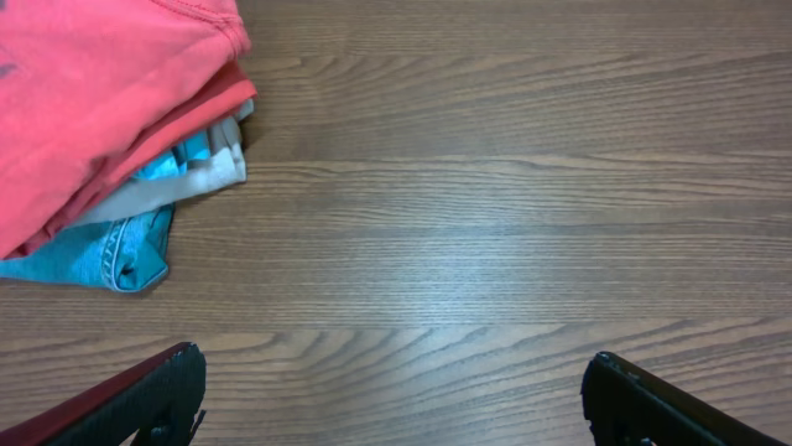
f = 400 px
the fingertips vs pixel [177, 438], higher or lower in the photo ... Higher
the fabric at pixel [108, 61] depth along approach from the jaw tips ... 20.5 centimetres
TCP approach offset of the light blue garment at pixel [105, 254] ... 20.7 centimetres
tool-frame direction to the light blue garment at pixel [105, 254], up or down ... Down
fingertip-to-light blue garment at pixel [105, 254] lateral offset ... 23.5 centimetres left
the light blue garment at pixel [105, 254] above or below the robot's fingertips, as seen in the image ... Above
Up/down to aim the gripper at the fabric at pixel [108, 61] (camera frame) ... Up
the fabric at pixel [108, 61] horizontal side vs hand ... Left
